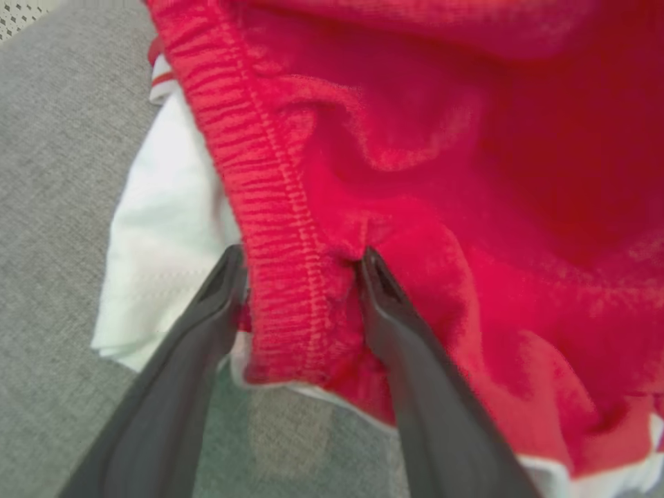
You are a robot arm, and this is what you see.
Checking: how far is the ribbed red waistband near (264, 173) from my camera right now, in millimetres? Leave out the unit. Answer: 89
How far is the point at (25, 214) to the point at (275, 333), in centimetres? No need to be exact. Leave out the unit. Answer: 9
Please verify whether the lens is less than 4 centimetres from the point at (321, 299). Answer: No.
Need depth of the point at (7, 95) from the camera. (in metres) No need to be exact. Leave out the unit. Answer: 0.11
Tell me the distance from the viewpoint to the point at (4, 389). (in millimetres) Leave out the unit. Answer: 83
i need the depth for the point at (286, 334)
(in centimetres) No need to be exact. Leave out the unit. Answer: 9
